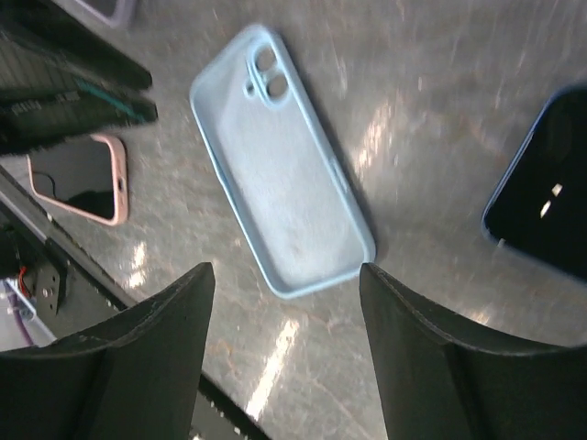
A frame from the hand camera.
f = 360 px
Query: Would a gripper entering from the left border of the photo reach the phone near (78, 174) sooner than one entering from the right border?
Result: yes
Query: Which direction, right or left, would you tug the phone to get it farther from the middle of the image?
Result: left
